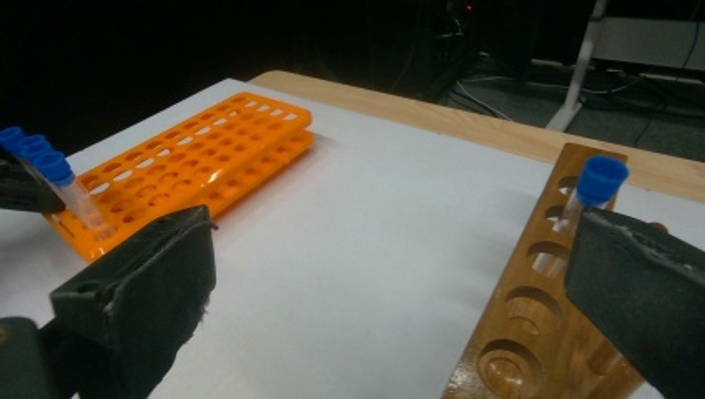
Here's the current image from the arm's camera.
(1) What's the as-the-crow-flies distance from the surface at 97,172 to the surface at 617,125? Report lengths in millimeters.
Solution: roughly 1759 mm
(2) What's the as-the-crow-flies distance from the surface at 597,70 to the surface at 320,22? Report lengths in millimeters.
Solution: roughly 1396 mm
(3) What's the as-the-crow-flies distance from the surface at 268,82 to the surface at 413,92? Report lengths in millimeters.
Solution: roughly 1140 mm
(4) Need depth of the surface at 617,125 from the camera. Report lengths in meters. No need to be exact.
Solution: roughly 1.46 m
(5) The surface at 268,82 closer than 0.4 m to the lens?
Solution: no
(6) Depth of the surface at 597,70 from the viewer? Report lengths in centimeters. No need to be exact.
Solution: roughly 179 cm
